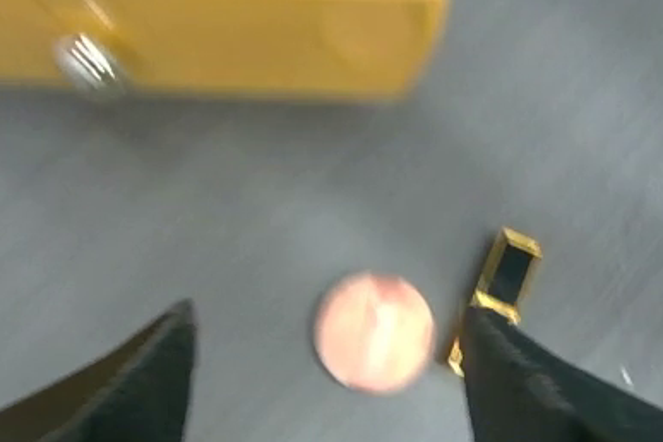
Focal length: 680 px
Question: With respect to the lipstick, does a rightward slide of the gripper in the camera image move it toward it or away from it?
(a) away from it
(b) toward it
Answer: b

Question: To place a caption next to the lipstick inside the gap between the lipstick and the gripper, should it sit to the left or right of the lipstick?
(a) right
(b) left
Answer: b

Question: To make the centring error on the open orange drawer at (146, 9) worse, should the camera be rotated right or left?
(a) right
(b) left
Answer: a

